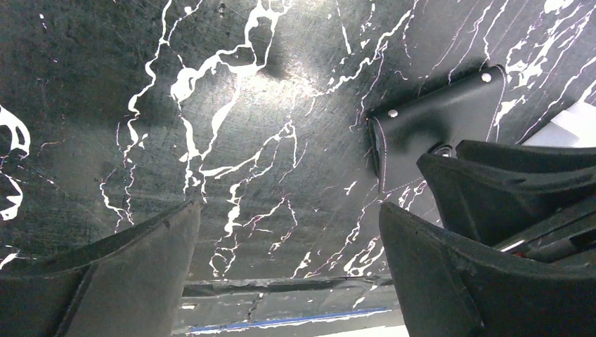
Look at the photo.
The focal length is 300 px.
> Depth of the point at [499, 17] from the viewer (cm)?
around 20 centimeters
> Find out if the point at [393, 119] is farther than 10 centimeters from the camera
yes
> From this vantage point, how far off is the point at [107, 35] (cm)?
around 14 centimeters
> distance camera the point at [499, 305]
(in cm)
around 6 centimeters
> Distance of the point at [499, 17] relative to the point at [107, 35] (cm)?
around 24 centimeters
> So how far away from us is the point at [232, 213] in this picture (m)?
around 0.24 meters
